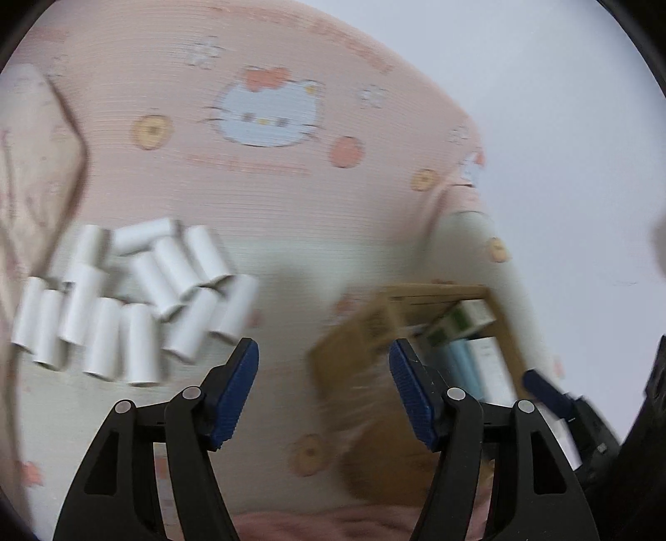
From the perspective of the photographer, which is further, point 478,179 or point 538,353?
point 478,179

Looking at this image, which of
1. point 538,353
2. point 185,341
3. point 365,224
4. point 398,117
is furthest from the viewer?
point 365,224

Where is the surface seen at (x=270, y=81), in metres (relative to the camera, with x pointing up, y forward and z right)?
(0.317, 0.321, -0.094)

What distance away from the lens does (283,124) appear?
0.38m

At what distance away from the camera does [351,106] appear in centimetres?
38.6

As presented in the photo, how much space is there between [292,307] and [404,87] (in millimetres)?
475

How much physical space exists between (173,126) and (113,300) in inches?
11.08

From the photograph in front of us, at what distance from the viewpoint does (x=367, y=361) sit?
264 millimetres

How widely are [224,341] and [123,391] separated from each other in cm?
16.7

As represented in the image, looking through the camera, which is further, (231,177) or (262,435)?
(231,177)

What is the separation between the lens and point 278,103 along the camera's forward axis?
0.35 m

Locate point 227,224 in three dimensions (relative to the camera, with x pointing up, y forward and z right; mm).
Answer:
(90, 422, -179)

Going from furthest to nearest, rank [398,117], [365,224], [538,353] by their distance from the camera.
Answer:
[365,224] → [398,117] → [538,353]

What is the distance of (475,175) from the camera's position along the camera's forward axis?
0.54 metres

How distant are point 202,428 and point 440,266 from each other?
59.5 centimetres

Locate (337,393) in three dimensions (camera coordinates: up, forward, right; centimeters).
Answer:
(-15.4, 31.0, 1.2)

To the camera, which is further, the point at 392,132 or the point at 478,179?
the point at 478,179

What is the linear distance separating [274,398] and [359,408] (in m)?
0.12

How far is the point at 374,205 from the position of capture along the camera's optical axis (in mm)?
514

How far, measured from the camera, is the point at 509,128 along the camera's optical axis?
1.468 ft

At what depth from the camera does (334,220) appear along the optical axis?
1.645ft

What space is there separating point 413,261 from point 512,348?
32.5 centimetres

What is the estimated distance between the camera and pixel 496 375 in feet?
1.11
